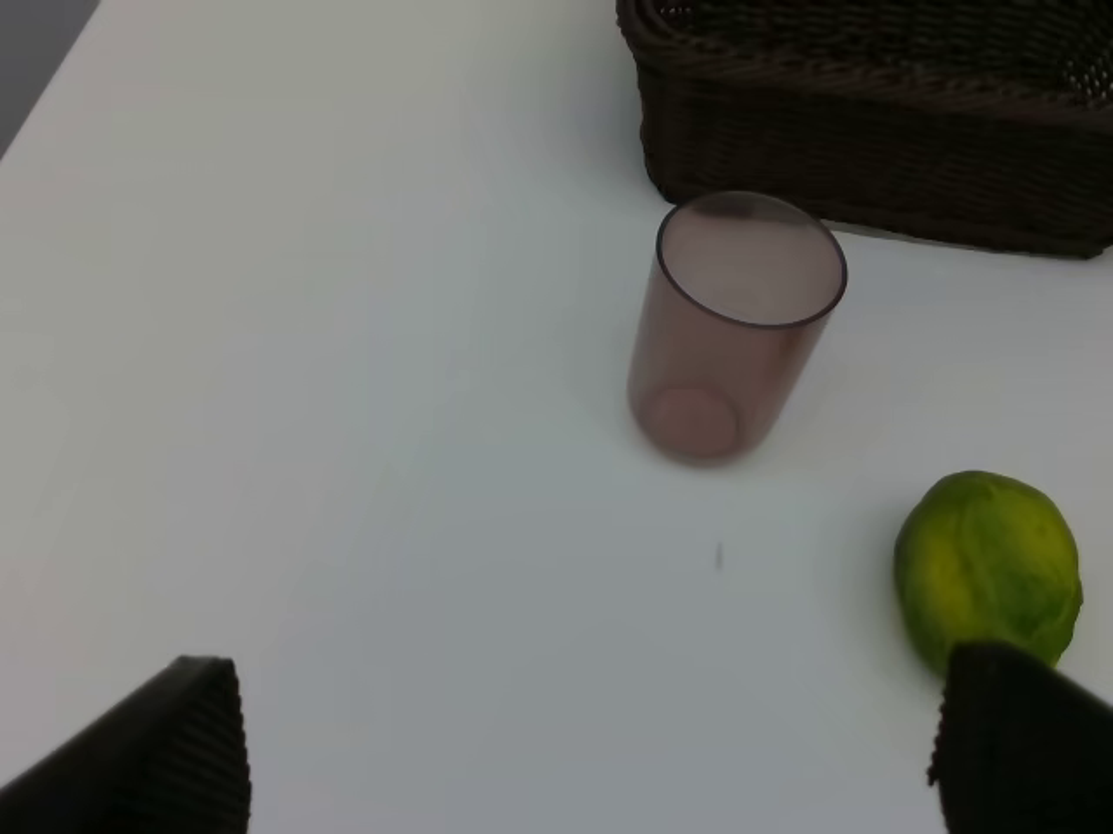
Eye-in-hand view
> How wide is the mauve cup located at (x=748, y=278), so I know how far to open the claw?
Close to 63 millimeters.
> What's the distance to the dark brown basket located at (x=945, y=120) from the camera position?
The depth is 458 millimeters.
> Please, the length of the mauve cup located at (x=748, y=278)?
106 millimeters, roughly.
> Depth to the green fruit located at (x=986, y=555), please.
It's roughly 362 millimeters from the lens.
> depth from camera for the mauve cup located at (x=748, y=278)
Depth: 405 millimeters.
